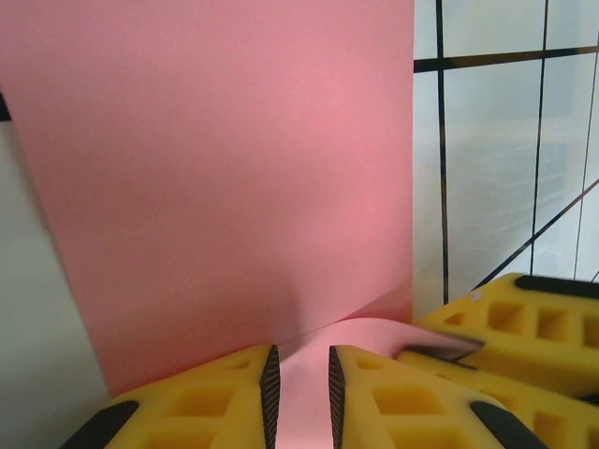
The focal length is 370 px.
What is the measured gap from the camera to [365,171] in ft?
0.356

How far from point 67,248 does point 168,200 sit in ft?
0.062

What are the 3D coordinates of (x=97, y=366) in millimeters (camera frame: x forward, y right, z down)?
(68, -37, 26)

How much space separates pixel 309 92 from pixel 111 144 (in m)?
0.048

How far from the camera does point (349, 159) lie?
103mm

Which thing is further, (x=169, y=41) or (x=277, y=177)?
(x=277, y=177)

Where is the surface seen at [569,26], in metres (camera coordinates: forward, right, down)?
(0.202, 0.149, -0.110)

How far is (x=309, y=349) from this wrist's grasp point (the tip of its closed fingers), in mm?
11

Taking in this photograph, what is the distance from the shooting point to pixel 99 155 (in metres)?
0.063

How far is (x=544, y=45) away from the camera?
18.3 centimetres

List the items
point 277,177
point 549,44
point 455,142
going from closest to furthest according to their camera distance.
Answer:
point 277,177 < point 455,142 < point 549,44

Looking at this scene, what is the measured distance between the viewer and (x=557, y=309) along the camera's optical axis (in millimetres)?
110

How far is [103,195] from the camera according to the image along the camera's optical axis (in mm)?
64

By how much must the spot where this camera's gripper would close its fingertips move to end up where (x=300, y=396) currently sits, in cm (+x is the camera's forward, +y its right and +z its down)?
(1.1, -0.1, 1.4)

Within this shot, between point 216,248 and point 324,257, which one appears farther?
point 324,257

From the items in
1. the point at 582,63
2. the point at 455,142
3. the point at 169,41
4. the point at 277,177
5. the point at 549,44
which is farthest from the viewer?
the point at 582,63

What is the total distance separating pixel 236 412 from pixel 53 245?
0.041m

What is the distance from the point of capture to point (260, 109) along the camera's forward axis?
0.082 meters

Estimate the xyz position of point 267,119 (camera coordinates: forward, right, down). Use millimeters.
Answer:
(84, -7, -24)

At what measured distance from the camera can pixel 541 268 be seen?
23.5 cm

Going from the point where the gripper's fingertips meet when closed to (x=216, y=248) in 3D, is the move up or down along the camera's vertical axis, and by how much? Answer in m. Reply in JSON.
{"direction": "up", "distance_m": 0.029}

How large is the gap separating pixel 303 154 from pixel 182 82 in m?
0.034

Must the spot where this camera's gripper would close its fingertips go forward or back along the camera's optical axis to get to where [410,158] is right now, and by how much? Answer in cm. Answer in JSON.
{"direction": "forward", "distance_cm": 2.8}

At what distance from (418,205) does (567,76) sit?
162 mm

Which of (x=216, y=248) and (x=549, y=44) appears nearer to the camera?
(x=216, y=248)

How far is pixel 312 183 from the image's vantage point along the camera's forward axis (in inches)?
3.76

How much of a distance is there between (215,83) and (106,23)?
0.021m
